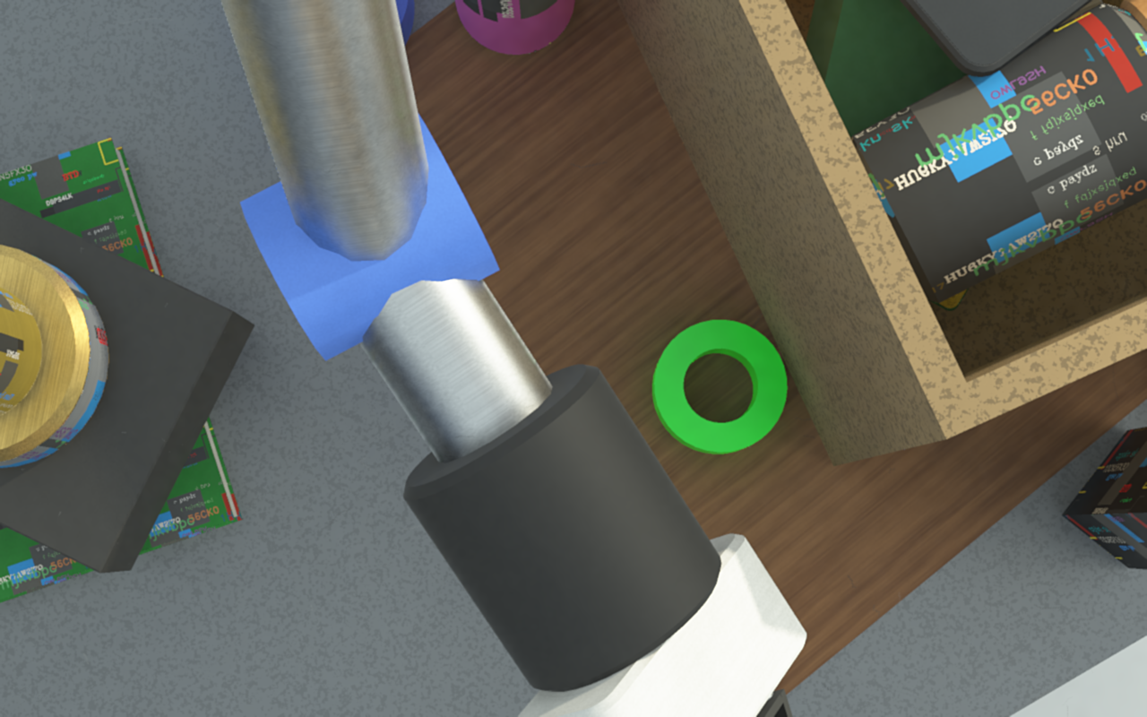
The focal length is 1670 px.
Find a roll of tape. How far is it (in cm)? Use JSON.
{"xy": [759, 370], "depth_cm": 71.3}
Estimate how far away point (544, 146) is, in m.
0.74
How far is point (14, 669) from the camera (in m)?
0.72
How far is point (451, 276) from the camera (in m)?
0.50
